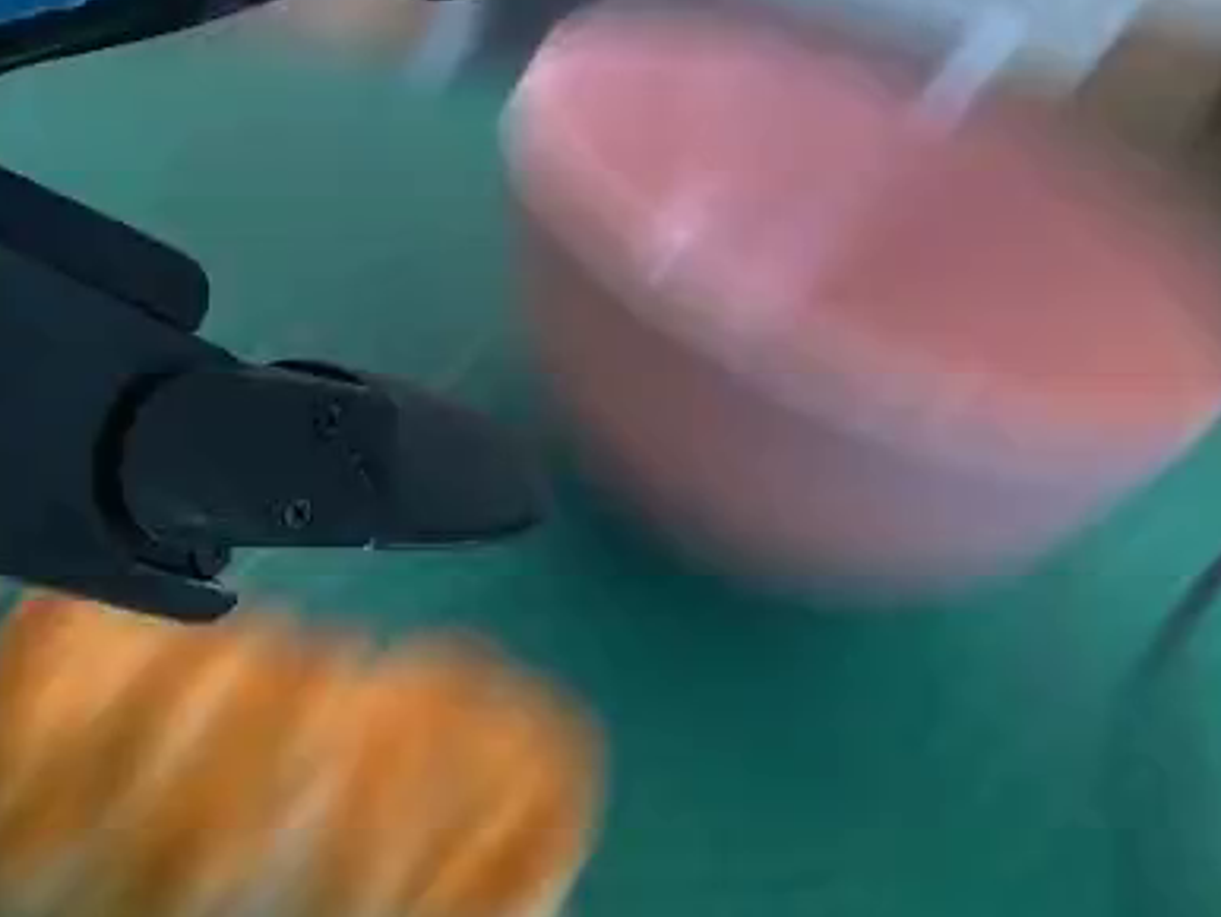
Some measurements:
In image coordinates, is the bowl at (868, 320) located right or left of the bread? Right
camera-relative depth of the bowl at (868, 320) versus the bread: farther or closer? Farther
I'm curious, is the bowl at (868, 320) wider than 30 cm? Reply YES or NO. NO
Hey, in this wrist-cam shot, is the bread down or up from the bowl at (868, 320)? Down
